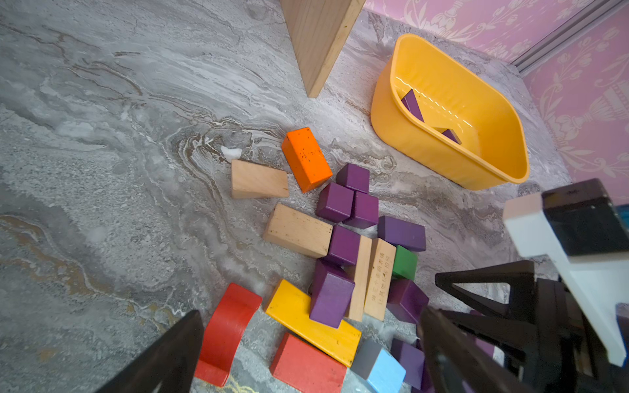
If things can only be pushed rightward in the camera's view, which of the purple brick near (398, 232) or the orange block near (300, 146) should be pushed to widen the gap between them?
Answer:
The purple brick
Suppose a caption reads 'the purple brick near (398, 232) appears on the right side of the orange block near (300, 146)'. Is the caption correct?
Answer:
Yes
